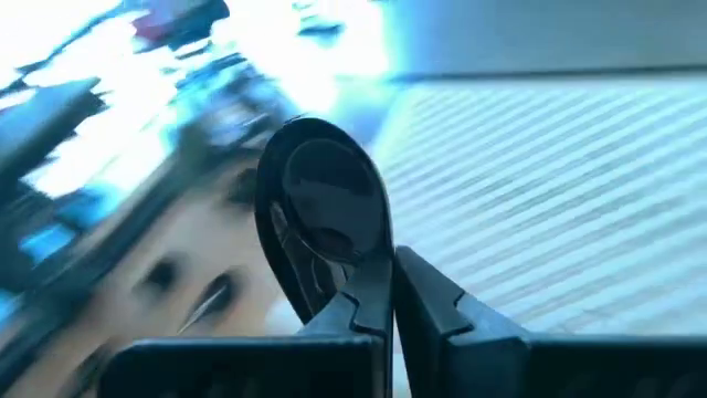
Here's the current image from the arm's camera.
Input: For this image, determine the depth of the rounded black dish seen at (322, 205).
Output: From the viewpoint of this photo, the rounded black dish seen at (322, 205) is 12.1 centimetres away.
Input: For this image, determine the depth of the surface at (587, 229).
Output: From the viewpoint of this photo, the surface at (587, 229) is 18.5 centimetres away.
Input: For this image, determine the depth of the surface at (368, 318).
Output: From the viewpoint of this photo, the surface at (368, 318) is 6.3 centimetres away.
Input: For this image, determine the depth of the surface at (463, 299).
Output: From the viewpoint of this photo, the surface at (463, 299) is 7.0 centimetres away.
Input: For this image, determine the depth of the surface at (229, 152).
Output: From the viewpoint of this photo, the surface at (229, 152) is 68.4 centimetres away.
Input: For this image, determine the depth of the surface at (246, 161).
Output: From the viewpoint of this photo, the surface at (246, 161) is 66.2 centimetres away.
